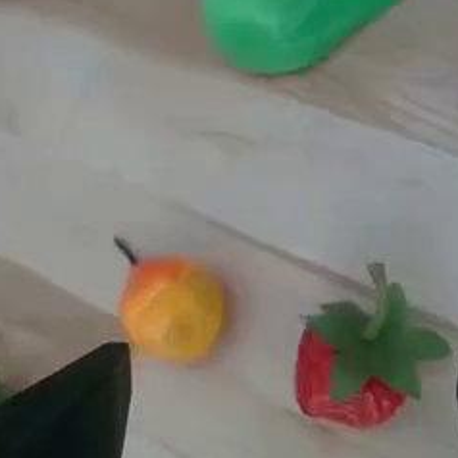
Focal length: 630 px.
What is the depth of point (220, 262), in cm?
20.0
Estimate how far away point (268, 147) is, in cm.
19.5
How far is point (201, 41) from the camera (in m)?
0.203
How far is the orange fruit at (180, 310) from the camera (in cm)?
18.7
